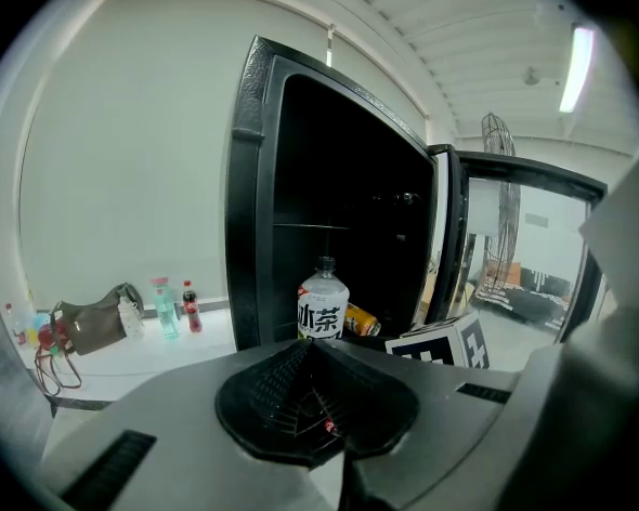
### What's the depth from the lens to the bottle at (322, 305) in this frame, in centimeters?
23.7

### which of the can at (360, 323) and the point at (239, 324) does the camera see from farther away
can at (360, 323)

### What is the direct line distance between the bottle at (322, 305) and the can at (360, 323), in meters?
0.214

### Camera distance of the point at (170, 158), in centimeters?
49.9

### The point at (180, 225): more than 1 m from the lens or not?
No.

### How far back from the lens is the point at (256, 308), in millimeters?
123

